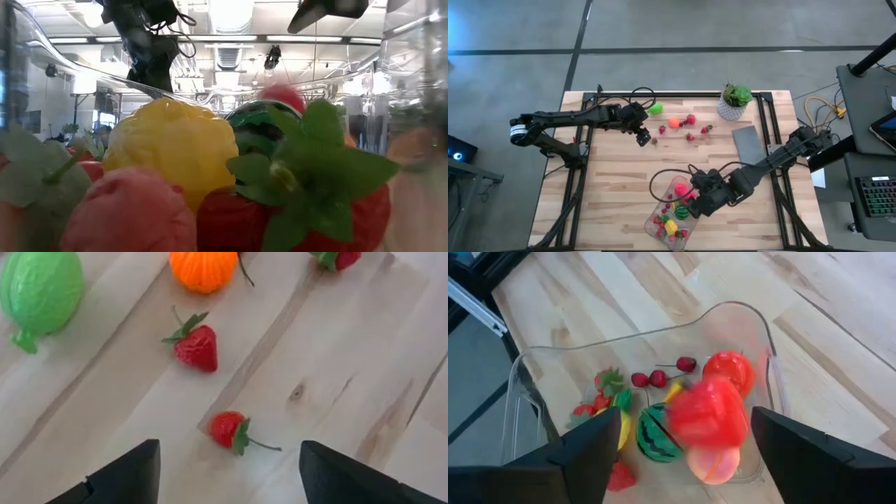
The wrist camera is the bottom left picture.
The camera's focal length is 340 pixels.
lateral and vertical TCP move to the light green lumpy fruit near (41,283) (millimetres) ... left by 115 and up by 50
gripper tip distance to the round orange fruit near (203,255) (millimetres) ... 174
the green stem near (241,440) side-to-side offset from the jaws (millimetres) ... right by 19
the green stem near (241,440) camera depth (millimetres) ... 237
